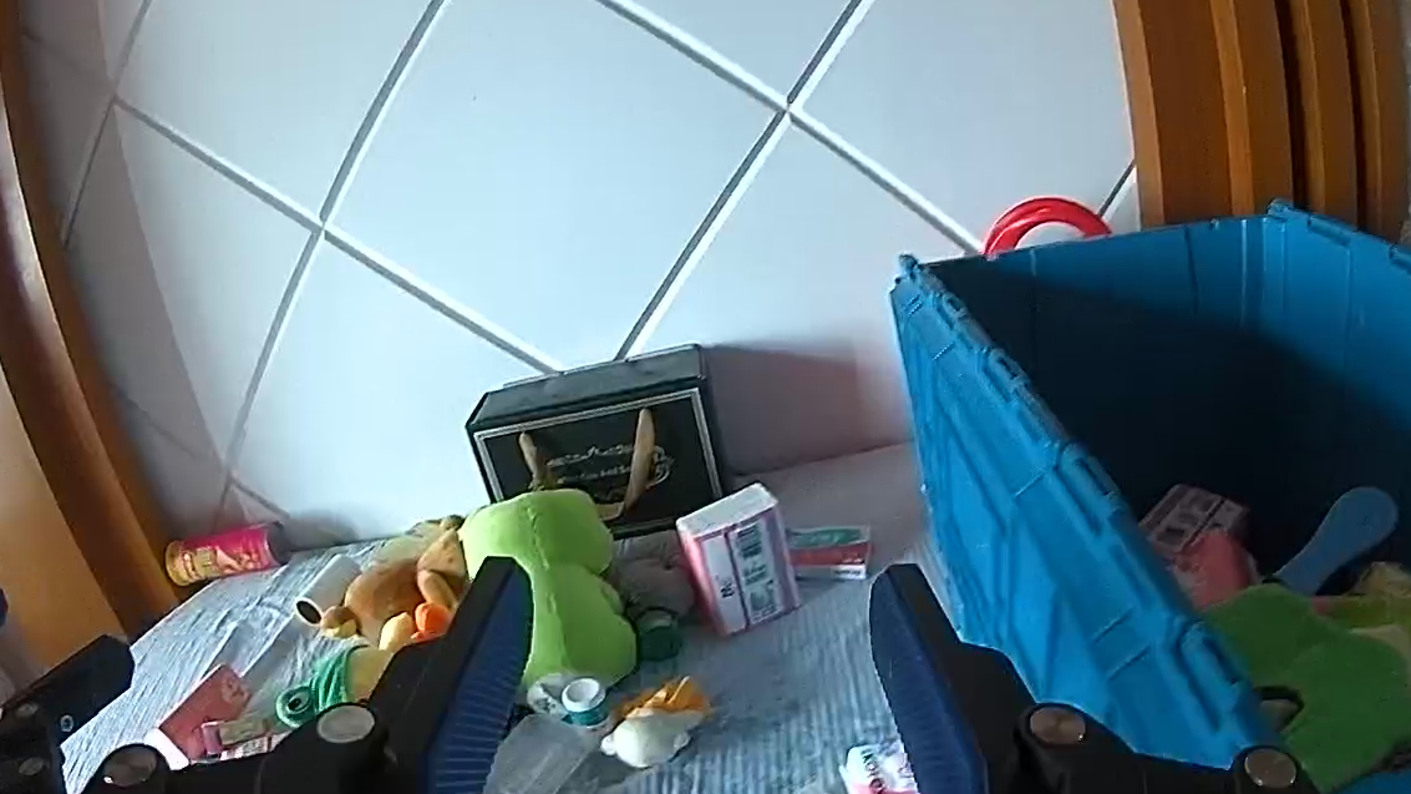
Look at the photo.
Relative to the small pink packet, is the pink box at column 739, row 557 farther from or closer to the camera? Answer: Farther
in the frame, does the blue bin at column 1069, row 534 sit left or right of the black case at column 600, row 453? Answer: Right
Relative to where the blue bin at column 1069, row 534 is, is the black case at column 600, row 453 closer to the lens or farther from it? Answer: Farther
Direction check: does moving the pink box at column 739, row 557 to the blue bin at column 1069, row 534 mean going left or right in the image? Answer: Right
